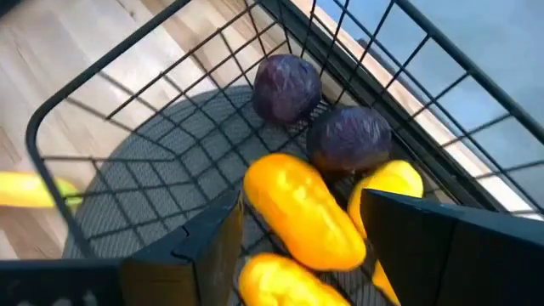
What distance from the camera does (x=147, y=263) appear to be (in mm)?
42

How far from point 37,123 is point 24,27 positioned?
27.2 cm

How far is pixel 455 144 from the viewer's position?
9.85 inches

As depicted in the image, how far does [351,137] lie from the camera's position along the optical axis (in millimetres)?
208

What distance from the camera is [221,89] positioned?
28.5cm

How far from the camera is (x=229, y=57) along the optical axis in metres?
0.271

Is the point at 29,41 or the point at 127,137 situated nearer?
the point at 127,137

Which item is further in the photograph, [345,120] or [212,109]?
[212,109]

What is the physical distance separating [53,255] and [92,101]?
16.5 centimetres

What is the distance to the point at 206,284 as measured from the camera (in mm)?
66

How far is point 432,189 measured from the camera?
0.252 m

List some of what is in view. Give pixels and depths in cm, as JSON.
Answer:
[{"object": "lemon", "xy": [393, 184], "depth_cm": 21.1}]

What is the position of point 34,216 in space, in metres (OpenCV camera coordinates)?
(-0.256, 0.066, 0.286)

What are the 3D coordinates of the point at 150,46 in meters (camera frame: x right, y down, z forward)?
(-0.146, -0.122, 0.311)

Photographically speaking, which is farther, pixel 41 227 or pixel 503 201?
pixel 41 227

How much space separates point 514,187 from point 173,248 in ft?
0.966

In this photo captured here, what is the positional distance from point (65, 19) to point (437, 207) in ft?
1.413

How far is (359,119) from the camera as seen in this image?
209mm
